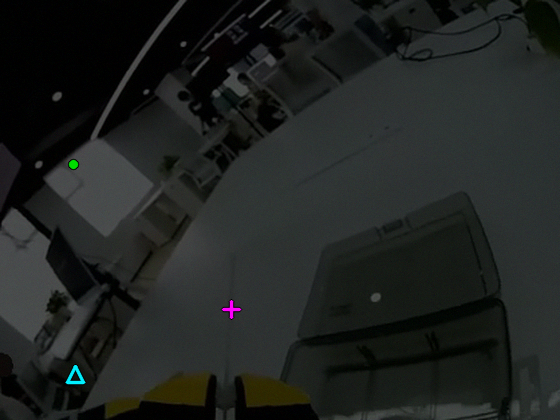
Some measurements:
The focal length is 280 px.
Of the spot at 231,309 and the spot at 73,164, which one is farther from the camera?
the spot at 73,164

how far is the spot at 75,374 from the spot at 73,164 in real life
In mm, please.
approximately 3990 millimeters

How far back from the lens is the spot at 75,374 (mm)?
approximately 1767 millimeters

